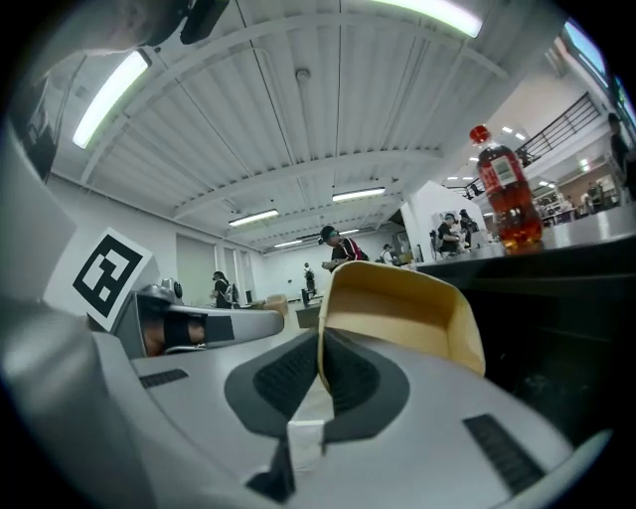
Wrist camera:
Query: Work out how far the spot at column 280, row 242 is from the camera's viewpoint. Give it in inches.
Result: 206.8 inches
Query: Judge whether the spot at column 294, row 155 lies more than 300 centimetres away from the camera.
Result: No
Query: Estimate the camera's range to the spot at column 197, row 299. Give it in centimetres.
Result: 296.4 centimetres
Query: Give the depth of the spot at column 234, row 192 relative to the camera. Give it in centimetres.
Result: 229.4 centimetres
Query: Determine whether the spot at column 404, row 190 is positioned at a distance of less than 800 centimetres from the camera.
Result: Yes
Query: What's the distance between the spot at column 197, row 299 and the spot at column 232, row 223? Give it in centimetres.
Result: 207.1 centimetres
